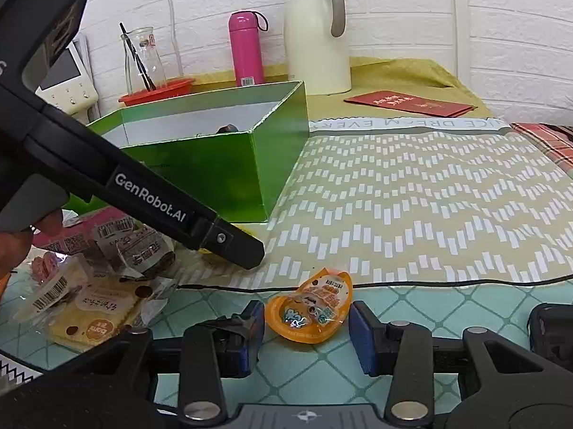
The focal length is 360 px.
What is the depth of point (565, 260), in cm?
17.8
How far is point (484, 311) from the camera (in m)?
0.16
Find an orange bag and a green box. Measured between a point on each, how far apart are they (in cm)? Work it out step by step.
Orange bag: at (307, 314), depth ≈ 15.0 cm
Green box: at (236, 173), depth ≈ 24.1 cm
Offset across the image ≈ 8.9 cm
Depth offset = 24.1 − 15.0 = 9.1 cm
Distance = √(offset across the image² + depth offset²) = √(8.9² + 9.1²) = 12.7 cm
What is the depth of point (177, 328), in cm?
17.4
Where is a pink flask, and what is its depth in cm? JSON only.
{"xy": [244, 27], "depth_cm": 66.8}
